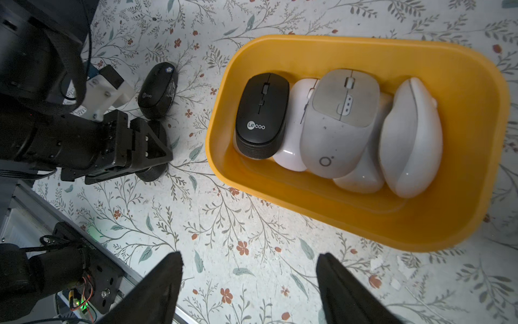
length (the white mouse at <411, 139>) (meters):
0.11
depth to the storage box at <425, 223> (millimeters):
163
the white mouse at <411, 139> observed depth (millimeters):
159
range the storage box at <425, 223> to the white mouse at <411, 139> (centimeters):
7
